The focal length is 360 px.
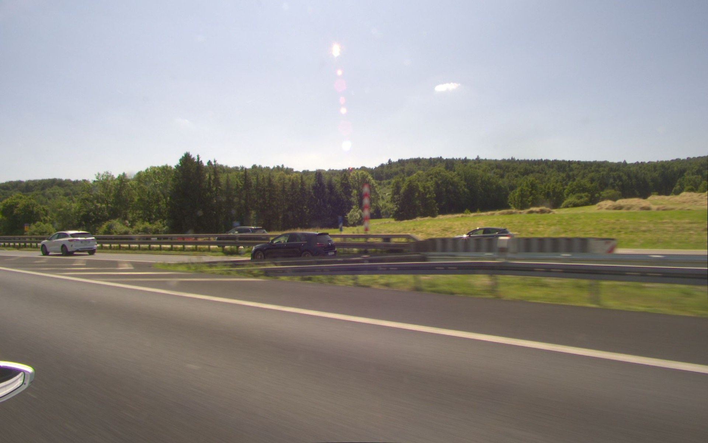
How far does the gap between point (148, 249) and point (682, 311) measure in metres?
30.1

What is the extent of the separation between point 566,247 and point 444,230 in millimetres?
20377

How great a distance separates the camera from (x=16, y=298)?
8223 mm

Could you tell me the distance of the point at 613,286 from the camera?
29.7 ft

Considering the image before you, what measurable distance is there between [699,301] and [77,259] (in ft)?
83.9

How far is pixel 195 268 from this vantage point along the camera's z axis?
49.0ft

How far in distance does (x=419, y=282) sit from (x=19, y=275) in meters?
13.9

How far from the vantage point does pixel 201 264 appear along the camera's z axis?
1461 cm

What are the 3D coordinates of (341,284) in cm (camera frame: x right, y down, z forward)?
(-39, 159, 1073)

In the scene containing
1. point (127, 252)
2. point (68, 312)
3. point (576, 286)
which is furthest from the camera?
point (127, 252)

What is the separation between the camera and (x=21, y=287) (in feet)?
32.5

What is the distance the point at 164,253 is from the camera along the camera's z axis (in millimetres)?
24297

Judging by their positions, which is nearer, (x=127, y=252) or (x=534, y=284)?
(x=534, y=284)

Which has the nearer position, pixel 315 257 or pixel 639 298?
pixel 639 298

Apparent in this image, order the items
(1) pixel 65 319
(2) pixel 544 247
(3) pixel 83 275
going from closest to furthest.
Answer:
(1) pixel 65 319, (3) pixel 83 275, (2) pixel 544 247

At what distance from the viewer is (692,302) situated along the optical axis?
24.1ft

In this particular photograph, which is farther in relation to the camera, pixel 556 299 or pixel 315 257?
pixel 315 257

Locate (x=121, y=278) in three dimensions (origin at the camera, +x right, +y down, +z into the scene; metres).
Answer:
(-7.63, 1.57, 11.89)

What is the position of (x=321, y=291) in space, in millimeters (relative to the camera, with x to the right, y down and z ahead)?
(-837, 1526, 9118)

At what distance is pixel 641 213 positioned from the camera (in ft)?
102

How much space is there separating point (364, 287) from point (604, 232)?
89.7 ft

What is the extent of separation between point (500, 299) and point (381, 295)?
8.96 feet

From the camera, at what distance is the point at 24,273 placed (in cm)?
1320
